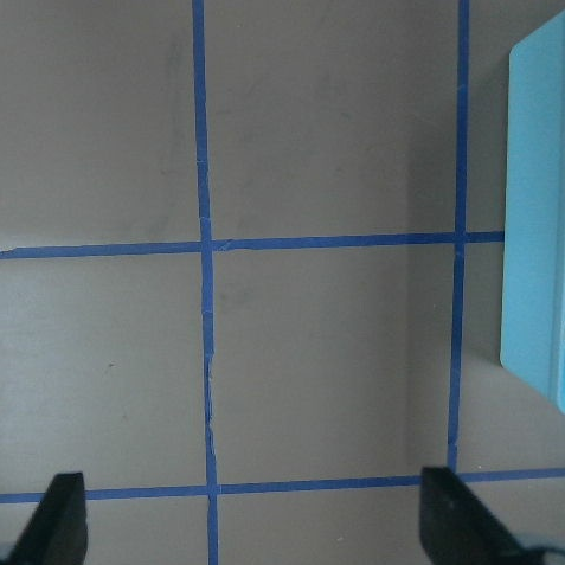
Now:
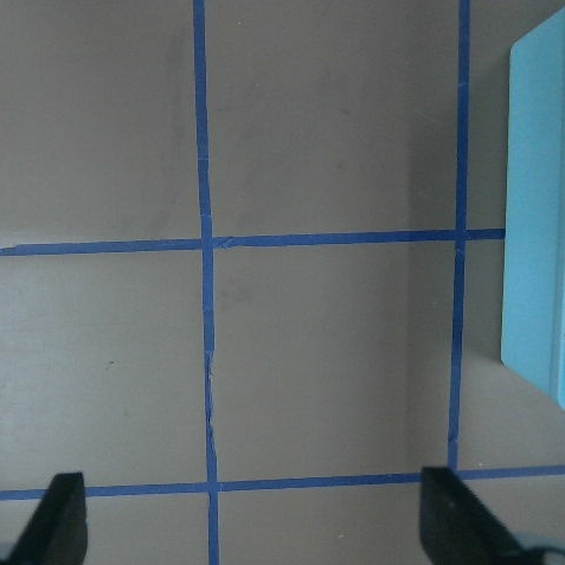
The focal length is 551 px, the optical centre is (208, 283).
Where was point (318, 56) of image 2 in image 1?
[317, 58]
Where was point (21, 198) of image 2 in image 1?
[21, 201]
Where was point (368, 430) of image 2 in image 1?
[368, 433]
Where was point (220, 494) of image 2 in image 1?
[220, 497]
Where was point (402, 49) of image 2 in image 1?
[401, 51]
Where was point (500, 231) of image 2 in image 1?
[499, 234]
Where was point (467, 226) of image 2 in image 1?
[466, 229]
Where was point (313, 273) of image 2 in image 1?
[312, 275]
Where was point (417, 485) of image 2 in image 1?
[417, 487]
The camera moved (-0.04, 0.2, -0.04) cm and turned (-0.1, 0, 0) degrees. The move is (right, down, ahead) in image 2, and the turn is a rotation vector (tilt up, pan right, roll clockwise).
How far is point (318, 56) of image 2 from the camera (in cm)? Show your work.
Same point in image 1: (317, 58)
Lens distortion: small
With the camera's turn undone = (317, 58) rotated by (0.1, 0, 0) degrees = (317, 57)
Parallax in x = 317 - 318 = -1 px, too small to triangulate
Depth by eye: about 49.2 cm
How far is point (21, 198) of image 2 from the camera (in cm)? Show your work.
Same point in image 1: (21, 201)
Lens distortion: small
With the camera's turn undone = (21, 201) rotated by (0.1, 0, 0) degrees = (21, 200)
Parallax in y = 200 - 198 = 2 px, too small to triangulate
Depth by eye: about 50.2 cm
